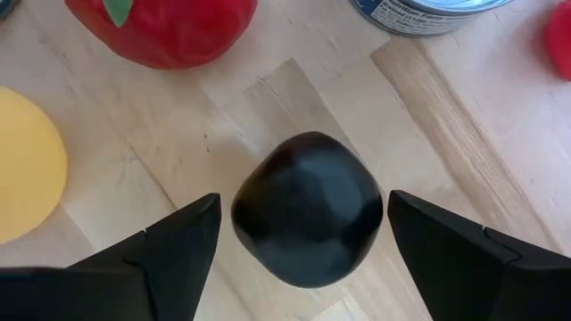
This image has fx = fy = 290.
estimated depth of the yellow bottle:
114 mm
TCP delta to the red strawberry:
45 mm to the left; 62 mm up; 3 mm back
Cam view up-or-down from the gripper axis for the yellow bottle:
up
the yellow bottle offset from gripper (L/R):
112 mm to the left
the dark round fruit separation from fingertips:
18 mm
